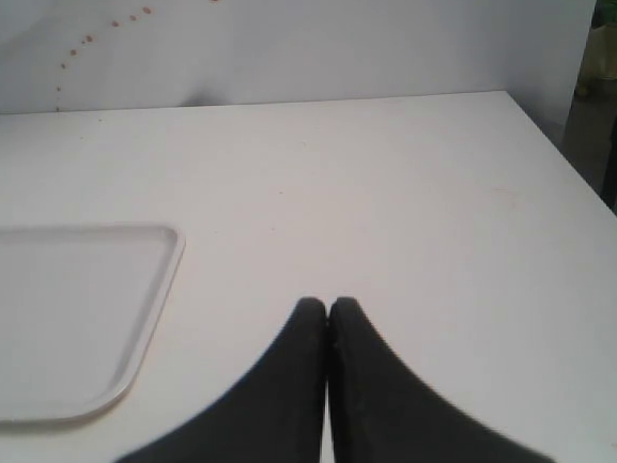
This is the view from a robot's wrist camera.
Prompt: Give me the range from the camera to the spot at pixel <481, 415>. In meters, please. Just the number.
Response: 0.297

Prompt: Seen from the camera, which is farther off, the spot at pixel <607, 68> or the spot at pixel <90, 458>?
Response: spot at pixel <607, 68>

Prompt: Say the depth of the spot at pixel <99, 174>. In meters, please. Just the number.
Response: 0.560

Prompt: Nearer to camera: the spot at pixel <250, 36>, or the spot at pixel <213, 203>?
Response: spot at pixel <213, 203>

Prompt: Guess how far the spot at pixel <90, 426> is from the lens. In meters, please. Just the number.
Response: 0.308

Prompt: What's the distance between the spot at pixel <250, 36> and the spot at pixel <99, 174> in meters? Just the number.
Response: 0.250

